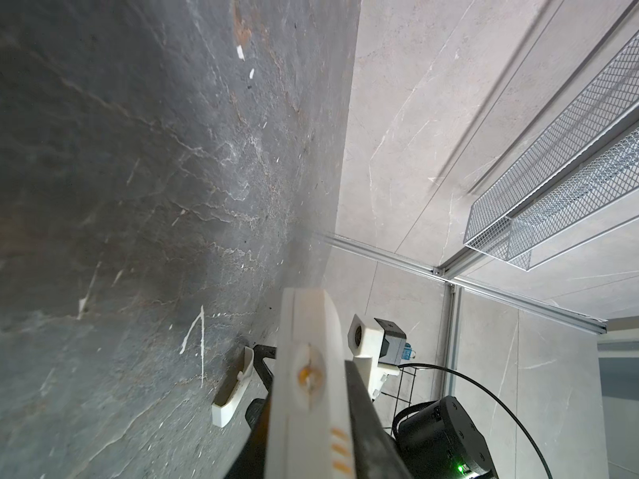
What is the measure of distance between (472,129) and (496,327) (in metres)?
0.748

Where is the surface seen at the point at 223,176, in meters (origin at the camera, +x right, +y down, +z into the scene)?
(-0.050, -0.031, 0.138)

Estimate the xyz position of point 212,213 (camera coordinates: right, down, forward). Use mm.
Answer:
(-55, -13, 138)

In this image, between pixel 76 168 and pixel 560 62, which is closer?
pixel 76 168

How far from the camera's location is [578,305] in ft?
2.882

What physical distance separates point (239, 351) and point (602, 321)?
1.236m

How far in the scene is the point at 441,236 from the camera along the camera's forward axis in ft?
2.592

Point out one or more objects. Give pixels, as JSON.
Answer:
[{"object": "remote control", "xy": [304, 332]}]

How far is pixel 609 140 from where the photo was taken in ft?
1.292

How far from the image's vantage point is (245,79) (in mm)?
131

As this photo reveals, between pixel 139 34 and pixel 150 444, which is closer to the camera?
pixel 139 34

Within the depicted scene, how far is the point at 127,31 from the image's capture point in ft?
0.231

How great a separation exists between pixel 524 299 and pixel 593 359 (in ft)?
0.846

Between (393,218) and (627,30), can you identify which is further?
(393,218)

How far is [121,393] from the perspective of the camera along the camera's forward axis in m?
0.112

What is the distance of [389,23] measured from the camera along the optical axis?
1.172 feet

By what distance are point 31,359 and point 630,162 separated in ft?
1.987

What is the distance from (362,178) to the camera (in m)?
0.667
